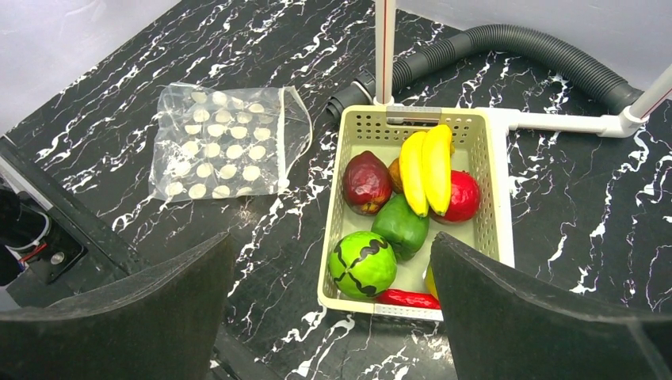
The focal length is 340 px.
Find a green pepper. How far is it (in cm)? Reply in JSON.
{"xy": [402, 226], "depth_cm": 43.3}
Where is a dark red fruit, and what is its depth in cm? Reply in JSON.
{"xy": [367, 182], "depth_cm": 46.4}
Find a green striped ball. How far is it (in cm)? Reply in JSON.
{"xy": [362, 264], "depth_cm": 37.9}
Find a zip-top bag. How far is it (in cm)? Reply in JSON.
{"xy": [226, 142], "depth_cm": 61.4}
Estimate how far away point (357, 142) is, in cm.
57.0
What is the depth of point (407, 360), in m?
0.42
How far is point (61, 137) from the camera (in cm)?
65.9
